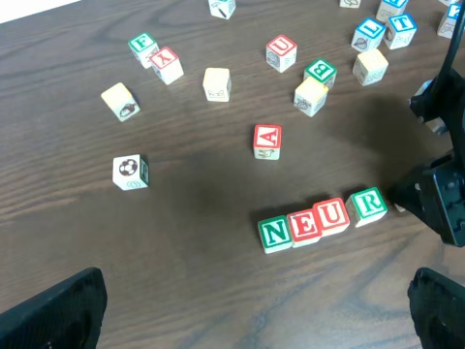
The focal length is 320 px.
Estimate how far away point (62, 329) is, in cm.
8.0
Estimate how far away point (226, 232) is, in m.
0.348
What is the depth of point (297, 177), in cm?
36.9
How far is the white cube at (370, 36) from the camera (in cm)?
42.7
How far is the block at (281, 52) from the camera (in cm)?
40.7
